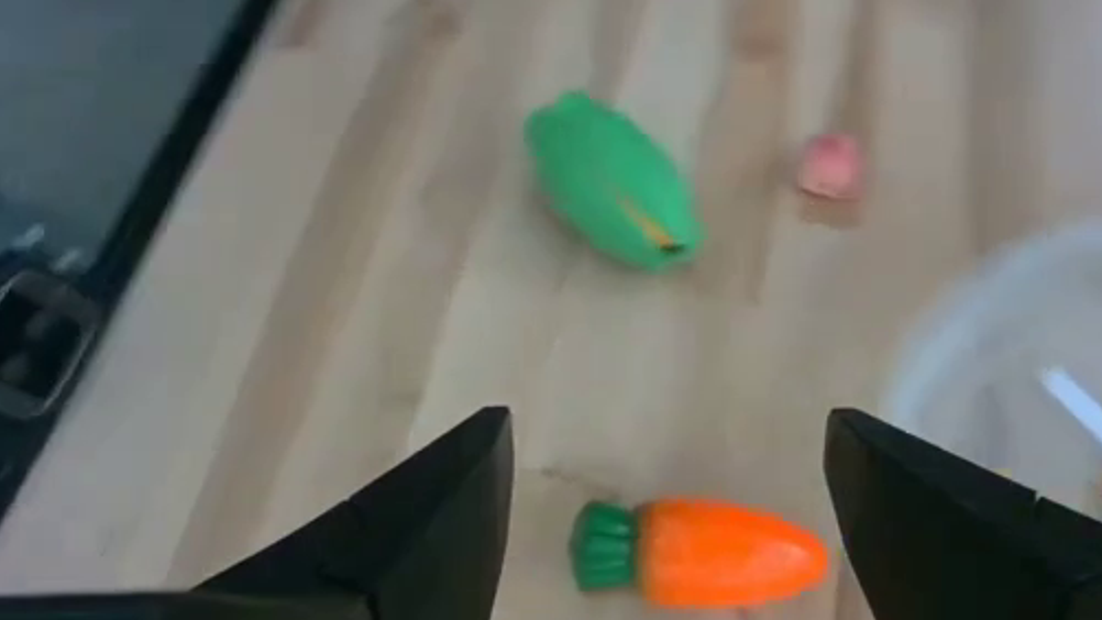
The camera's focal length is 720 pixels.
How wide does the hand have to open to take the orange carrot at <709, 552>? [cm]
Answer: 3.6 centimetres
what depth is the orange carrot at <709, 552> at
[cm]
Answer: 24.4 centimetres
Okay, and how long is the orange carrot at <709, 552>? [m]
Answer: 0.090 metres
